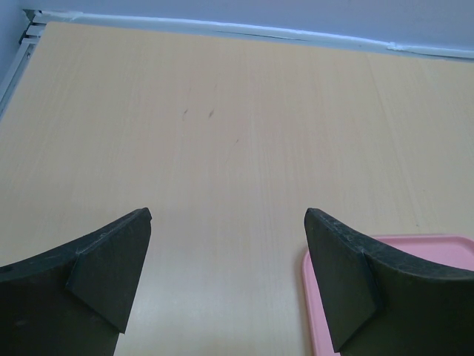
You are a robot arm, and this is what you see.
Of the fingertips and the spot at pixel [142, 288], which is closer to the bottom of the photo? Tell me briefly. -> The spot at pixel [142, 288] is closer to the bottom edge than the fingertips.
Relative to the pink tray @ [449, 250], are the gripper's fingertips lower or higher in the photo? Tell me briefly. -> In the photo, the gripper's fingertips appear higher than the pink tray @ [449, 250].
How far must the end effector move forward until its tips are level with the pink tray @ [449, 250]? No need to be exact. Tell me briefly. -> 6 centimeters along the approach axis.
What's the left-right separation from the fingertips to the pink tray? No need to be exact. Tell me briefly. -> Looks like 24 centimeters right.
